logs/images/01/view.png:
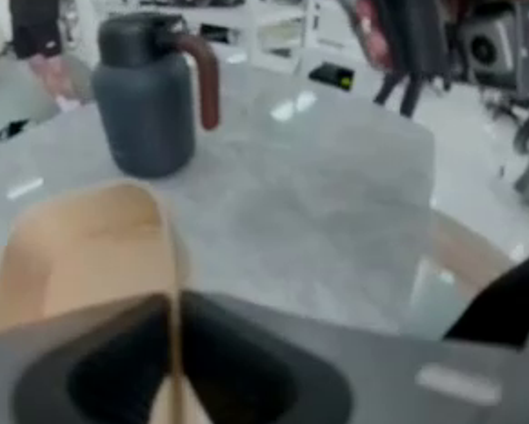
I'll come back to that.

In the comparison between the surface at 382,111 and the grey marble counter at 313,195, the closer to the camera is the grey marble counter at 313,195.
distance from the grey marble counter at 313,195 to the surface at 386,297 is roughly 16 cm
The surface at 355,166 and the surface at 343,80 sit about 181 cm from each other.
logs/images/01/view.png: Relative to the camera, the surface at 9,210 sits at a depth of 28 cm.
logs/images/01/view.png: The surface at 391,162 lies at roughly 46 cm from the camera.
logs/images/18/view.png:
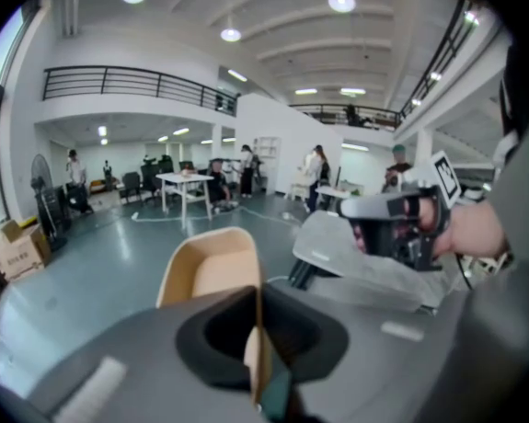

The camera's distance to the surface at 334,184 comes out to 381 cm.
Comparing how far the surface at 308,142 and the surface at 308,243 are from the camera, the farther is the surface at 308,142.
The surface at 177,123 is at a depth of 381 cm.
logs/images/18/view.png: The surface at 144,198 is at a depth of 279 cm.
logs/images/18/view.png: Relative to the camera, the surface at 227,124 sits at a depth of 460 cm.
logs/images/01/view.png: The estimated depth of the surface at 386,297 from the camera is 30 cm.
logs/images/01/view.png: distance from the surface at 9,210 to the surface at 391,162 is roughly 60 cm
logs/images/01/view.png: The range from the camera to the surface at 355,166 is 44 cm.
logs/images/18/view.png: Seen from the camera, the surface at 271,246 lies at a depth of 169 cm.
